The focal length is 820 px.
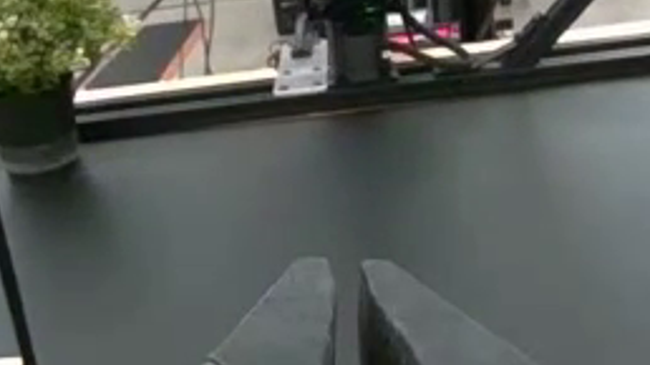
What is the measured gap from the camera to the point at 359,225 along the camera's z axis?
0.534 meters

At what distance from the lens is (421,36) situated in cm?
82.8

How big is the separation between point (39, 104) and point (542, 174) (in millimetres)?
400

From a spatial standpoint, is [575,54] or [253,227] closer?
[253,227]

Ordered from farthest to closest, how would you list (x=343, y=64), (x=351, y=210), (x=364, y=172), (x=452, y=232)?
(x=343, y=64)
(x=364, y=172)
(x=351, y=210)
(x=452, y=232)

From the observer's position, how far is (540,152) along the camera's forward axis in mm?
606

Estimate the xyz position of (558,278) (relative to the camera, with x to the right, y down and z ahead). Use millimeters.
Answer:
(123, 51, 449)

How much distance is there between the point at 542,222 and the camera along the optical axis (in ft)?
1.666

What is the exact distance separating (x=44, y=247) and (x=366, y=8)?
35.5 centimetres

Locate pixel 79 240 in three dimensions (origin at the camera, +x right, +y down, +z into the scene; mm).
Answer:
(-174, 41, 565)

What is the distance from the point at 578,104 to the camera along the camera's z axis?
68.4cm

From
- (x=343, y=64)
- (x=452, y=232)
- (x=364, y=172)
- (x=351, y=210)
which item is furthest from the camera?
(x=343, y=64)

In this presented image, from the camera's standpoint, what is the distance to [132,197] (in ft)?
2.054

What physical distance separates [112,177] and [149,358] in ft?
0.900

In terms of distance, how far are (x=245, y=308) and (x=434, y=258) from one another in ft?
0.375

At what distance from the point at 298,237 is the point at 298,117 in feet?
0.788

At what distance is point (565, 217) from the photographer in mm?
512

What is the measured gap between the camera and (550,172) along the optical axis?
57.2cm

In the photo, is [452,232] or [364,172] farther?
[364,172]

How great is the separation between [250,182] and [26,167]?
21.2 centimetres

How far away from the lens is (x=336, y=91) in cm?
74.7

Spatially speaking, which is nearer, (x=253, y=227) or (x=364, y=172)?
(x=253, y=227)

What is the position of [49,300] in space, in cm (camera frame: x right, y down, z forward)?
(-16.9, 7.2, 49.0)
